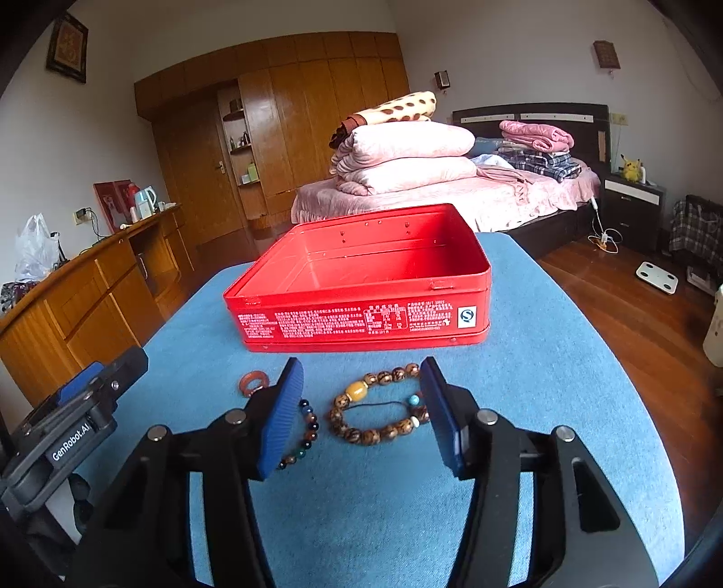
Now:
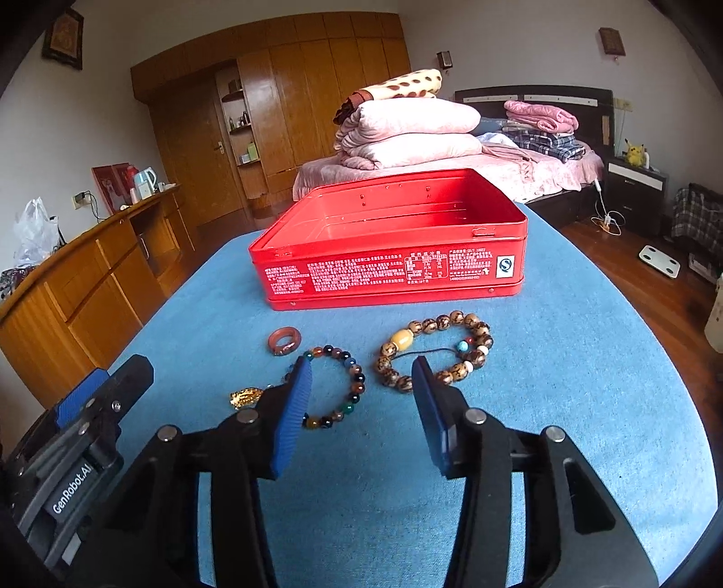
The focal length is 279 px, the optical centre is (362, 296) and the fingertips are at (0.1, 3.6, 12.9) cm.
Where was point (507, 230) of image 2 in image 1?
[467, 283]
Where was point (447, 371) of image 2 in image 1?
[391, 426]
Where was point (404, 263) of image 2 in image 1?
[364, 315]
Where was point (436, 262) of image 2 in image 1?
[395, 314]
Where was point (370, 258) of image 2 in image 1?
[331, 310]
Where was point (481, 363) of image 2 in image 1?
[427, 420]
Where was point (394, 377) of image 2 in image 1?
[343, 428]
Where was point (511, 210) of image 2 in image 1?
[479, 255]
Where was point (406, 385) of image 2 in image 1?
[352, 437]
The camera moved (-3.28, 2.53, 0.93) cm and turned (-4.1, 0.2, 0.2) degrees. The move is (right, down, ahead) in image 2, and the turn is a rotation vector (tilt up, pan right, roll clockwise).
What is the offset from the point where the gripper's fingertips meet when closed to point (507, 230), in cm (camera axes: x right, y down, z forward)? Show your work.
Same point in image 1: (467, 283)
Lens distortion: too large to triangulate
Estimated depth ≈ 18.6 cm
Right of the camera ≈ 11.0 cm
Down from the camera ≈ -5.0 cm
From the fingertips = (right, down, depth) − fingertips = (11.0, -5.0, 18.6) − (0.1, 3.6, 12.9) = (10.9, -8.6, 5.7) cm
Would closing now pinch that exact spot? no
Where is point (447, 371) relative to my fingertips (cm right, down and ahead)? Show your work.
Same point in image 1: (391, 426)
Lens distortion: small
Without the rotation = (391, 426) rotated by (4.1, -0.2, -0.2) degrees = (390, 402)
Shift in x = 390 − 447 = -57 px
Pixels from centre = 390 − 362 = 28 px
Depth = (focal length × move right − pixels from centre × move ahead) / shift = (279 × (-3.28) − 28 × 0.93) / (-57) = (-915.12 − 26.04) / (-57) = -941.16 / (-57) = 16.5 cm
Right of the camera ≈ 5.3 cm
Down from the camera ≈ 4.7 cm
From the fingertips = (right, down, depth) − fingertips = (5.3, 4.7, 16.5) − (0.1, 3.6, 12.9) = (5.2, 1.1, 3.6) cm
Would closing now pinch that exact spot? no
